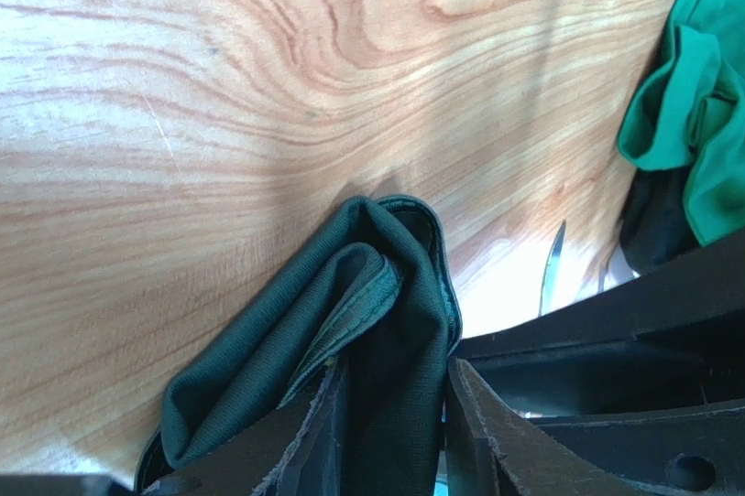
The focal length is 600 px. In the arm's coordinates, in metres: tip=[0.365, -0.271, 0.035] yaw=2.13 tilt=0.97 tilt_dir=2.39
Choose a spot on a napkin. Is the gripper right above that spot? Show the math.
Napkin: at (355, 305)
Where the gripper would land: (320, 332)
Error right in the picture: about -0.008 m, ignoring height (the point only appears right of the landing spot because of the viewpoint)
Error up in the picture: about 0.023 m
Picture right, in the arm's axes = (cos(yaw), sin(yaw)) = (cos(2.13), sin(2.13)) = (-0.531, 0.848)
Picture up, in the arm's axes = (-sin(yaw), cos(yaw)) = (-0.848, -0.531)
Move = error right * picture right + error up * picture up = -0.008 * (-0.531, 0.848) + 0.023 * (-0.848, -0.531) = (-0.015, -0.019) m
Target = tip + move = (0.365, -0.271) + (-0.015, -0.019) = (0.350, -0.290) m
Length of the move = sqrt((-0.015)^2 + (-0.019)^2) = 0.024 m
Lined up (within 0.02 m)? 0.024 >= 0.02, so no
